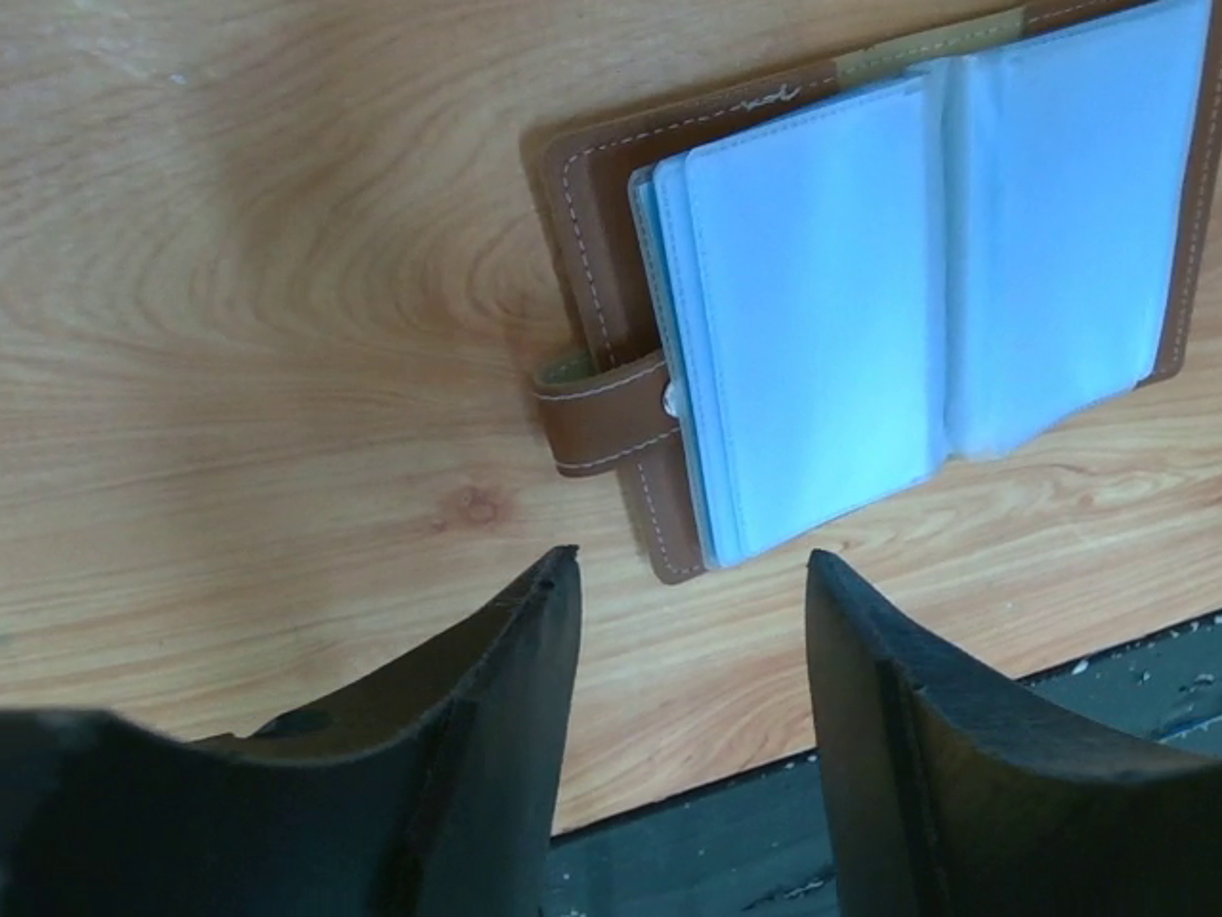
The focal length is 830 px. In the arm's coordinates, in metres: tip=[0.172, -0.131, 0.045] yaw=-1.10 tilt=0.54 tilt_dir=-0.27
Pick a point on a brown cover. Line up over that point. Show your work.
Brown cover: pixel (613, 430)
Where the gripper would land: (631, 475)
Offset right in the picture ~ -0.007 m
Offset up in the picture ~ 0.016 m
Picture right, in the arm's axes = (cos(yaw), sin(yaw)) = (cos(-1.10), sin(-1.10)) = (0.454, -0.891)
Picture up, in the arm's axes = (-sin(yaw), cos(yaw)) = (0.891, 0.454)
Move = offset right * picture right + offset up * picture up = -0.007 * (0.454, -0.891) + 0.016 * (0.891, 0.454) = (0.011, 0.014) m
New position = tip + move = (0.172, -0.131) + (0.011, 0.014) = (0.183, -0.117) m
Length of the move = sqrt(0.011**2 + 0.014**2) = 0.018 m
Already lined up (within 0.02 m)? 0.018 < 0.02, so yes
